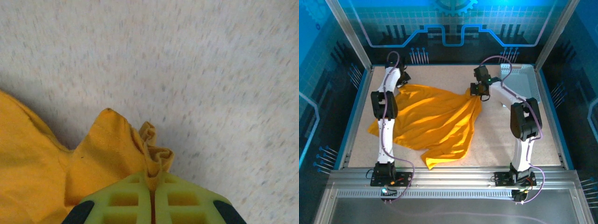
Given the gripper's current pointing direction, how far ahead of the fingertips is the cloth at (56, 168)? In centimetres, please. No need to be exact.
8

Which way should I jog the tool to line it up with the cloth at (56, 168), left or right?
left

